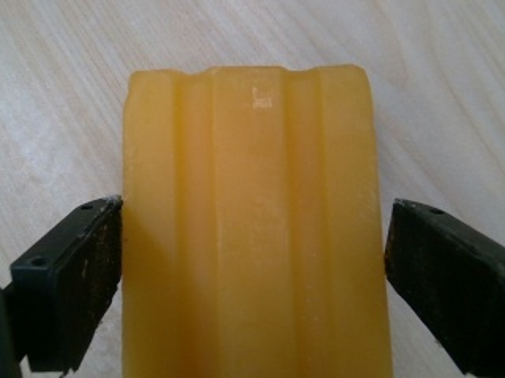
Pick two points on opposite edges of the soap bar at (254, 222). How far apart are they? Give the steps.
Physical span ~ 6.0 cm
Opposite edges: (123, 222), (379, 222)
Apparent span = 379 - 123 = 256 px
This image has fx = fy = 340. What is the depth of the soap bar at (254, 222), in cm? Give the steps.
Distance = focal length * physical span / apparent span = 340 * 6.0 / 256 = 8.0 cm
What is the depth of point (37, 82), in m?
0.128
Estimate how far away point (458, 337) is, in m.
0.069
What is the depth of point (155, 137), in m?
0.081
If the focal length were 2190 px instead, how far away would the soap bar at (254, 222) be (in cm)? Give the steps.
Distance = focal length * physical span / apparent span = 2190 * 6.0 / 256 = 51.3 cm
